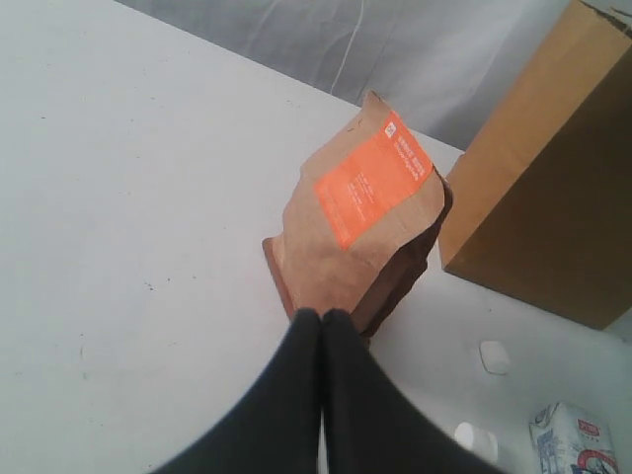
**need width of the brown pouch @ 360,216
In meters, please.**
My estimate is 0.126 m.

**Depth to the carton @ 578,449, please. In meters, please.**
It's about 0.371 m away.

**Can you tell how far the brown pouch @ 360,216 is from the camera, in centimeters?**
Roughly 33.8 cm.

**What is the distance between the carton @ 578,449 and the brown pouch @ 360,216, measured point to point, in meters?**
approx 0.245 m

